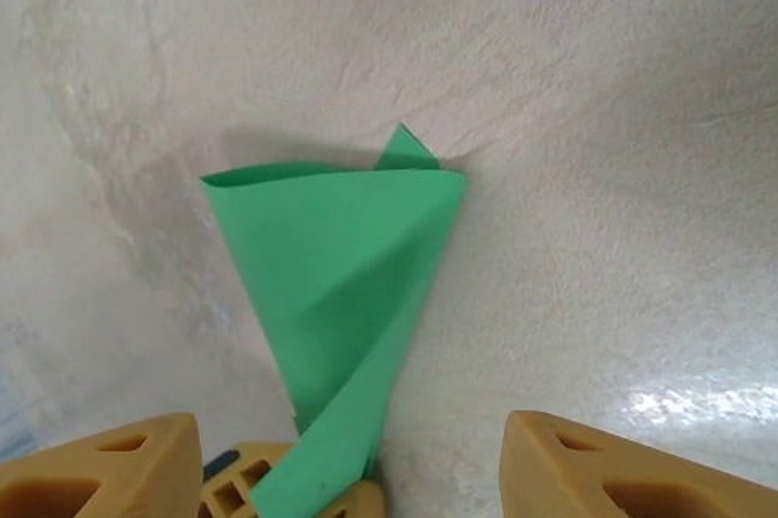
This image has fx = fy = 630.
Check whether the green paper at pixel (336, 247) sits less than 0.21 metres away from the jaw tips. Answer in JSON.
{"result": true}
